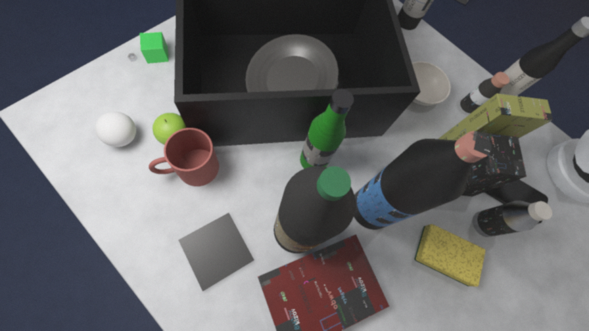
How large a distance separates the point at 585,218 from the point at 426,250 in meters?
0.401

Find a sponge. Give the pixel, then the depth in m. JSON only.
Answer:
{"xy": [450, 255], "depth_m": 0.553}

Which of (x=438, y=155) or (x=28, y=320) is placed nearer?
(x=438, y=155)

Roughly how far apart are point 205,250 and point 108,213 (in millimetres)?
190

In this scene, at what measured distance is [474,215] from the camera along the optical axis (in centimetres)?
61.7

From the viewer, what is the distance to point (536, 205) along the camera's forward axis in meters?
0.489

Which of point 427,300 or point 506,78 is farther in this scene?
point 506,78

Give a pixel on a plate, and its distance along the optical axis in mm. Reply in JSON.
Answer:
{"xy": [292, 66], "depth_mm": 645}

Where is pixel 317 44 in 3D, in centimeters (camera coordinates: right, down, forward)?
(5.0, -25.9, 63.3)

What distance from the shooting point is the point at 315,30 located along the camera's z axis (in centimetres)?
72.6

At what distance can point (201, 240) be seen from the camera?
1.761 feet

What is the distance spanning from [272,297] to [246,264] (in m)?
0.073

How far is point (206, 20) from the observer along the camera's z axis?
2.161ft

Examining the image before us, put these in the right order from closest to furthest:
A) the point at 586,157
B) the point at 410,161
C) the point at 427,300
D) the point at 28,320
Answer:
the point at 410,161 → the point at 427,300 → the point at 586,157 → the point at 28,320

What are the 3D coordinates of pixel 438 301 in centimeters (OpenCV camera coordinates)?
(26.8, 25.3, 55.0)

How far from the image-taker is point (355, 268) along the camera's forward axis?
0.534 meters

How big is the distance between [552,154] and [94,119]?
0.996 metres

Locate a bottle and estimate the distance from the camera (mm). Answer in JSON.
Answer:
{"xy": [327, 131], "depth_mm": 461}

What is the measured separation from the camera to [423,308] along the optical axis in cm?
54.3

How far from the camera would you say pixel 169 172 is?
0.553m
